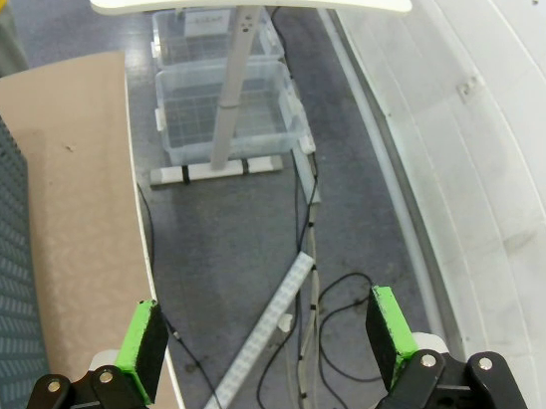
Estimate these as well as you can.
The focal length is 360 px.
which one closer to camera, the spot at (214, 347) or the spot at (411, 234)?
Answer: The spot at (214, 347).
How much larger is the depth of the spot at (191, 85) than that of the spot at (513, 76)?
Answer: 1.8 ft.
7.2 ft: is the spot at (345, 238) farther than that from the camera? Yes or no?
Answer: No.
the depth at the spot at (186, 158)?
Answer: 4.3 ft.
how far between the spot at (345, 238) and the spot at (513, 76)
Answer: 2.7 ft.
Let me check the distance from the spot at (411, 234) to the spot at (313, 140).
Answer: 1.8 ft.
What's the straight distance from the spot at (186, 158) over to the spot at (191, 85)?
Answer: 1.1 ft.
